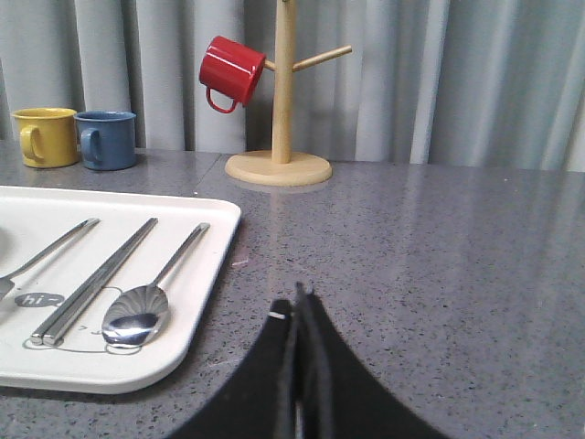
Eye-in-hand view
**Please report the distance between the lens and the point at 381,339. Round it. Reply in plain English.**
The distance from the camera to the point at 381,339 is 0.28 metres.

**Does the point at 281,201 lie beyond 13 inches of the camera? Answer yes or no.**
Yes

